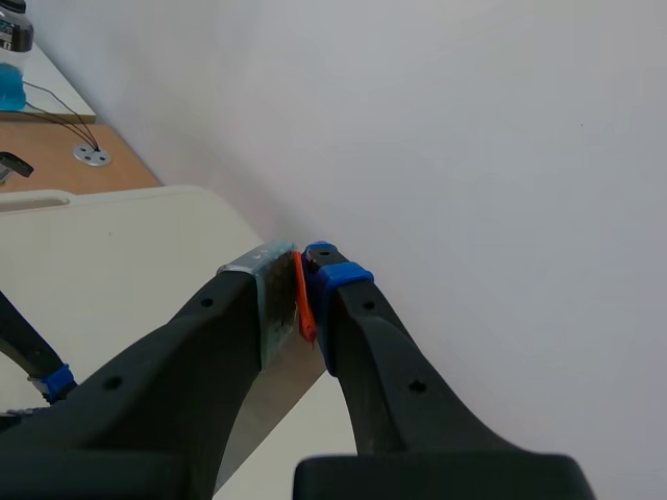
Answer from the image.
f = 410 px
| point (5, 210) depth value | 45.4 cm |
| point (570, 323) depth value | 57.0 cm |
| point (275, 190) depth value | 78.2 cm |
